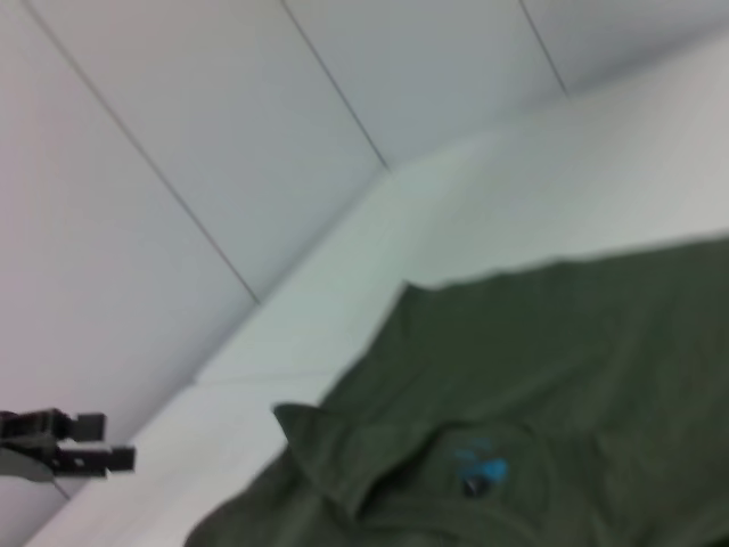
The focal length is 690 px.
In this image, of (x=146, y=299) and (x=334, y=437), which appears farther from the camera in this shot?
(x=146, y=299)

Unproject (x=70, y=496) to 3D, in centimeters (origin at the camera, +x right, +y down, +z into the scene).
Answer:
(-40.5, 29.6, 93.8)

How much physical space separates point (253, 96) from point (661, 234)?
0.786 m

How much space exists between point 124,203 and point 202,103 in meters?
0.214

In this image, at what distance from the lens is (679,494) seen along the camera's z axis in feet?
1.152

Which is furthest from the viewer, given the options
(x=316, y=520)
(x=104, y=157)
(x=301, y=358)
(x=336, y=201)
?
(x=336, y=201)

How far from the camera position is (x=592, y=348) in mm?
502

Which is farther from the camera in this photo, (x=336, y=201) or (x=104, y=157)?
(x=336, y=201)

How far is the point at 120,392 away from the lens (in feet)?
3.247

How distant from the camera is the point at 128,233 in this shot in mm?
1017

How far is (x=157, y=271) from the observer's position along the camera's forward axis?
3.408ft

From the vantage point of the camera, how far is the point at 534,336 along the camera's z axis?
560 millimetres

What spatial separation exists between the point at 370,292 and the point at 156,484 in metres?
0.329

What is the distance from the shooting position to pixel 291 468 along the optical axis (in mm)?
605

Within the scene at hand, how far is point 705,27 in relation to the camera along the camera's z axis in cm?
88.8

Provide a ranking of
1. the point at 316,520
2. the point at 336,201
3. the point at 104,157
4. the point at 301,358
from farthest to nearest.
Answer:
the point at 336,201 → the point at 104,157 → the point at 301,358 → the point at 316,520

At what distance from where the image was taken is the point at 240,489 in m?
0.639

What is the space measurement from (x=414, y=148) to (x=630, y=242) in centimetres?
73.8

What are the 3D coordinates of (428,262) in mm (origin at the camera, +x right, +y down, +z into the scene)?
(69, -17, 829)

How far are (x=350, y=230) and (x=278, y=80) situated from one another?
0.992 ft

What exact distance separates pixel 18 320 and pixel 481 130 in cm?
76.8

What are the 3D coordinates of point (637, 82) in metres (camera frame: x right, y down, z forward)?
(0.346, -0.253, 0.907)

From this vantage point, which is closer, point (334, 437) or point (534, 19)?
point (334, 437)
